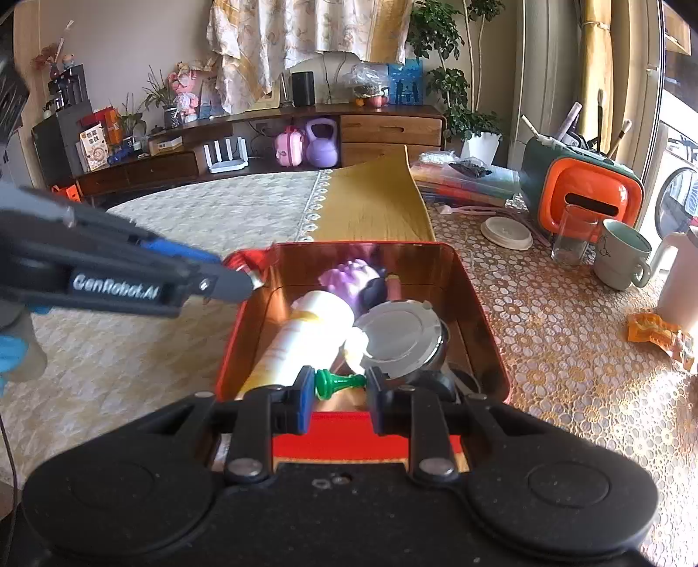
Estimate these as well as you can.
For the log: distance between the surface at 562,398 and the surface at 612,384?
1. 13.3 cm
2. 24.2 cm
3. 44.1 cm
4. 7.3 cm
4.
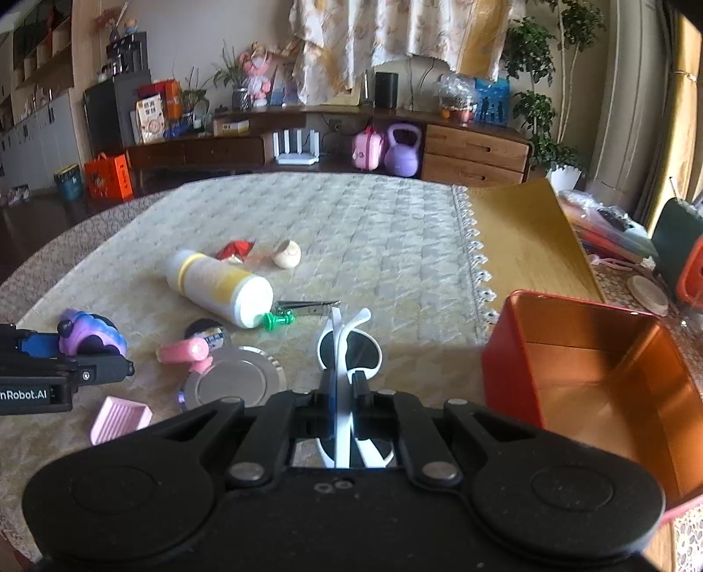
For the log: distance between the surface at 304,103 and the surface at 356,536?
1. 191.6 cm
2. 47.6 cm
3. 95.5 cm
1.
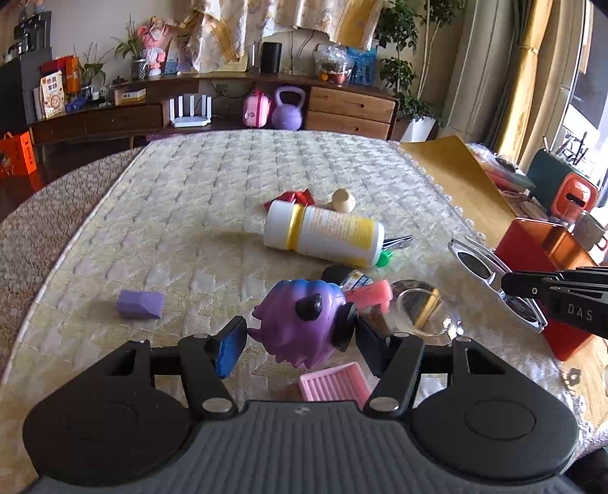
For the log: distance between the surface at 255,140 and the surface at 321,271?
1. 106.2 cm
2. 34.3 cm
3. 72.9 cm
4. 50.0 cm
2.
